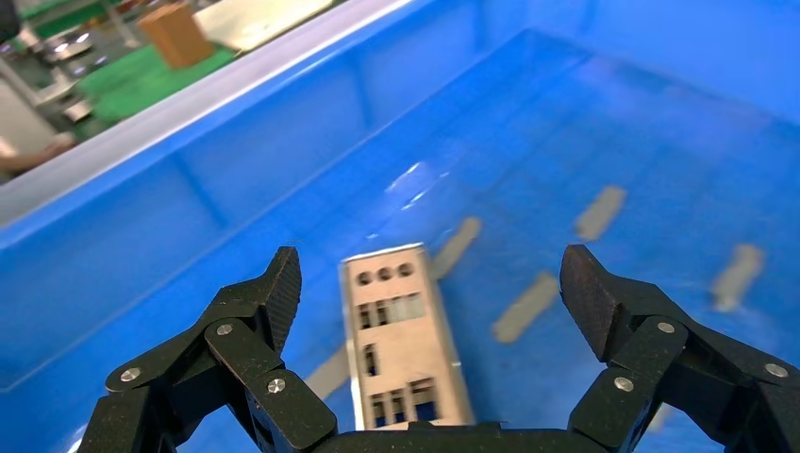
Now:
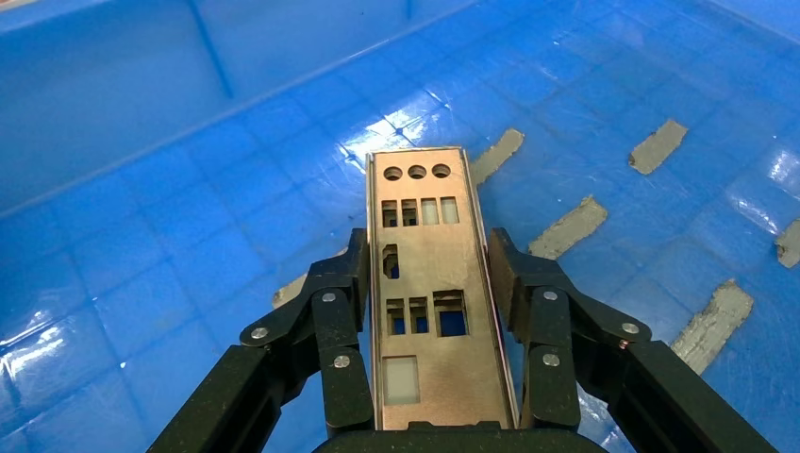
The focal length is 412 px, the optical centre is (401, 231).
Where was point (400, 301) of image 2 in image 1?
[381, 395]
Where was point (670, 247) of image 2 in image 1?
hidden
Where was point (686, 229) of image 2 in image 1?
hidden
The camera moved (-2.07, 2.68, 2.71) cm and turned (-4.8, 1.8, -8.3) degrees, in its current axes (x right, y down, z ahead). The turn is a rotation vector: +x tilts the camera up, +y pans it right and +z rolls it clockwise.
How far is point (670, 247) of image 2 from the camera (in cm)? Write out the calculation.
Match in image 1: hidden, so can't triangulate
Depth ≈ 19.2 cm
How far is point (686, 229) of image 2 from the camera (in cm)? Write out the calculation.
Match in image 1: hidden, so can't triangulate
Depth ≈ 19.8 cm
